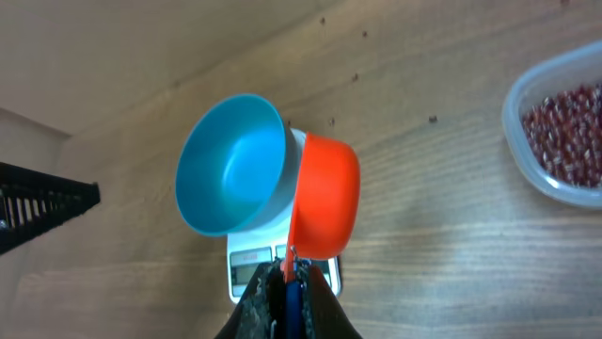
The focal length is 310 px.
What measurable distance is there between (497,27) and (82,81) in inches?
29.79

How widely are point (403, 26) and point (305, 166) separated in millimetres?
359

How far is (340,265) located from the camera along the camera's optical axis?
13.58 inches

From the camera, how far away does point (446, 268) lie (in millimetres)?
290

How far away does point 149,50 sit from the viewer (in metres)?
0.58

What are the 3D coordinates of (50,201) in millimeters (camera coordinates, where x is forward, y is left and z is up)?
(225, 185, -24)

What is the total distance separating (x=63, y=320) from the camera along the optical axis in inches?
23.36

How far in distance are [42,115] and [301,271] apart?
3.140 feet

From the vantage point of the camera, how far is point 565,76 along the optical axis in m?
0.24

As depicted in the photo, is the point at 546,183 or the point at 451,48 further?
the point at 451,48

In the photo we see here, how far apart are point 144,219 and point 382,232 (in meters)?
0.44

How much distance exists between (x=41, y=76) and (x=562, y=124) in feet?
2.84

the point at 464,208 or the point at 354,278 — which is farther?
the point at 354,278

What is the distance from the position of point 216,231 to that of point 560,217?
329 millimetres

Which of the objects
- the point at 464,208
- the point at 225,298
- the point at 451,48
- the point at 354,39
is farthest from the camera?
the point at 354,39

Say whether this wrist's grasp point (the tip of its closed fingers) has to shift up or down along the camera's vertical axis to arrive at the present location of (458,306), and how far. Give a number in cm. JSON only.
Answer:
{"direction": "down", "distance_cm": 9.1}

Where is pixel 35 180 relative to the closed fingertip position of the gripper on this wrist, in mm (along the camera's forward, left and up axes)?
(116, 183, 26)

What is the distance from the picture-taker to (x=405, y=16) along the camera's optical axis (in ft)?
1.34

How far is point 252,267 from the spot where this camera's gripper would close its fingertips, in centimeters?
30.6

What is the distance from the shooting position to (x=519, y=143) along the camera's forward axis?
8.97 inches

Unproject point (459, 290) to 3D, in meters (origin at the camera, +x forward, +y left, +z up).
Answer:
(0.280, -0.148, -0.113)

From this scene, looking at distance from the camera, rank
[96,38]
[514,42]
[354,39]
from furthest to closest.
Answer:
[96,38] > [354,39] > [514,42]

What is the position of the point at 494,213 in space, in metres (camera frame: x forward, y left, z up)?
(0.285, -0.184, -0.042)

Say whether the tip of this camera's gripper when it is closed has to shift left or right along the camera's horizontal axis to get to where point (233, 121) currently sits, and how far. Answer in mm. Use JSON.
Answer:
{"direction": "left", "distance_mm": 85}

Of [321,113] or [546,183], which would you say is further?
[321,113]

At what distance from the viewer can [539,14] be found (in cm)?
32.1

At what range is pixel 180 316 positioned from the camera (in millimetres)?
442
